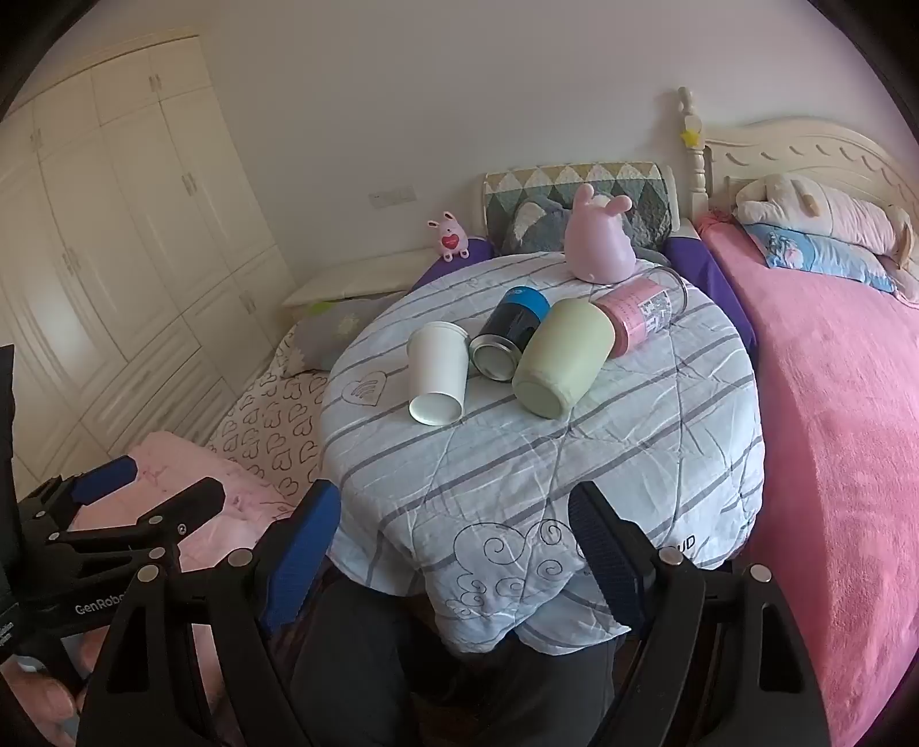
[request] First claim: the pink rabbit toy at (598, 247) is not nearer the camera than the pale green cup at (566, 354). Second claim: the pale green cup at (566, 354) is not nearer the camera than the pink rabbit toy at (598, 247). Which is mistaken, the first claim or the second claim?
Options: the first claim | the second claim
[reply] the second claim
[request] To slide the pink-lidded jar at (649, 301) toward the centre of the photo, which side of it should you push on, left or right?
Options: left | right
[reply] right
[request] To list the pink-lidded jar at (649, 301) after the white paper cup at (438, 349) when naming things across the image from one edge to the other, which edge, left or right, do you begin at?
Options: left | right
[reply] left
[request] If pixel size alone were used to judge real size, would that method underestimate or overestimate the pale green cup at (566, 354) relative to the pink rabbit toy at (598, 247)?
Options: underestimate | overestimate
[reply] overestimate
